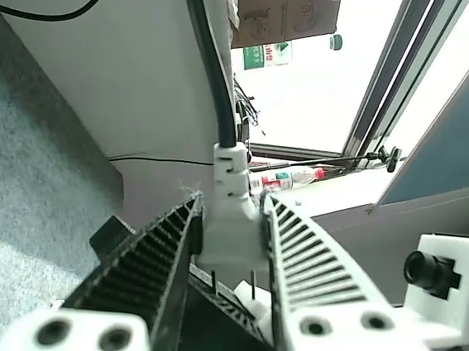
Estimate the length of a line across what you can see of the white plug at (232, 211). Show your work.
Real size ≈ 3.7 cm
Edge pixels: (232, 148), (232, 265)
Size in pixels = 265 − 148 = 117 px
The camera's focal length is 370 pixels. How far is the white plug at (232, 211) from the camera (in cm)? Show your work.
Depth = focal length × real size ÷ size in pixels = 370 × 3.7 ÷ 117 = 11.7 cm
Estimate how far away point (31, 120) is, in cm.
45.9
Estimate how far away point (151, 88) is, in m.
0.619
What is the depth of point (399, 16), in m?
0.872
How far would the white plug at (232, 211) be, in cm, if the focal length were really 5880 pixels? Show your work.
Depth = focal length × real size ÷ size in pixels = 5880 × 3.7 ÷ 117 = 185.9 cm
